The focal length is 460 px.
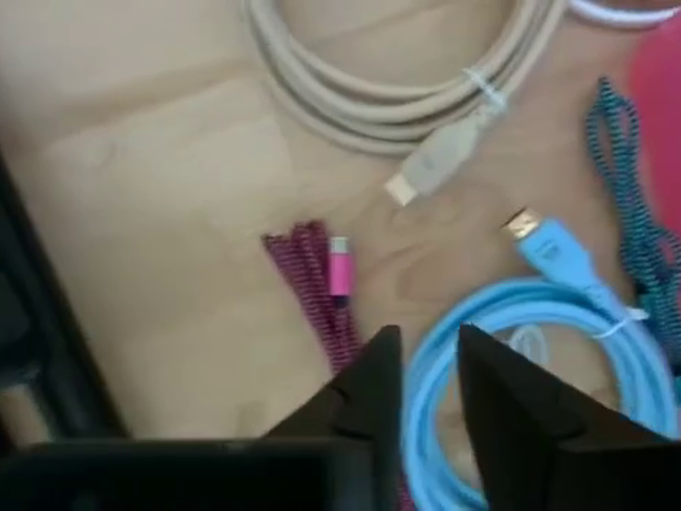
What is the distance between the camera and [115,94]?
0.690 ft

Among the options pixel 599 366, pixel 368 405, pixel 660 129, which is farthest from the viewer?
pixel 599 366

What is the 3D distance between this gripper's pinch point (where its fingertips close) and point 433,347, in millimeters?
100

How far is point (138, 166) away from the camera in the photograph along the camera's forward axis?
21.5cm

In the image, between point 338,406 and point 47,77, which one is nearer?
point 338,406

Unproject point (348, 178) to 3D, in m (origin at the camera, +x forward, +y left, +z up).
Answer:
(0.206, -0.004, 0.034)

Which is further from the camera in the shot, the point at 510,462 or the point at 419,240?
the point at 419,240

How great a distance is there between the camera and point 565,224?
7.85 inches

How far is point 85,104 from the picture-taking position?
0.697 feet

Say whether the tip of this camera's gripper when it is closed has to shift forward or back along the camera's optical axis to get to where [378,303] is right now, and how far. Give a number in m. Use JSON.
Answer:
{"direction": "forward", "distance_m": 0.106}

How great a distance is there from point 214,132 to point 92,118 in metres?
0.054

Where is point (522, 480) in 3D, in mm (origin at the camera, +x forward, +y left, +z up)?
(65, -27, -34)

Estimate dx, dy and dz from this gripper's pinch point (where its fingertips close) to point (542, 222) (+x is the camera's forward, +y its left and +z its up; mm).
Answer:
(74, -62, 34)

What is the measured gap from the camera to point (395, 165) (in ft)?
0.670

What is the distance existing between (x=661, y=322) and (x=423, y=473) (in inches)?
5.09

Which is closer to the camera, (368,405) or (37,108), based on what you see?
(368,405)

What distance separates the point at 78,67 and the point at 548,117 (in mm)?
206

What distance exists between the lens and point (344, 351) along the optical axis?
0.211 m

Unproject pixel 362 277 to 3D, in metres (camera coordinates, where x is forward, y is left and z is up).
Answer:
(0.213, -0.011, -0.010)

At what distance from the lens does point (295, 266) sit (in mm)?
203

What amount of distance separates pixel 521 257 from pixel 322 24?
0.134m

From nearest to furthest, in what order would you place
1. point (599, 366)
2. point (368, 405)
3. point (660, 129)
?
point (368, 405) < point (660, 129) < point (599, 366)

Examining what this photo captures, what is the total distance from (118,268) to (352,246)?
0.110 meters

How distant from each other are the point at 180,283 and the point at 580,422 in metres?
0.195

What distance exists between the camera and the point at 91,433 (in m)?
0.223

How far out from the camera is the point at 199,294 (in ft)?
0.728

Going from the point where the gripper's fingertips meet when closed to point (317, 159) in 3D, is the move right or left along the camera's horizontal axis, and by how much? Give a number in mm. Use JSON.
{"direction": "left", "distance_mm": 31}
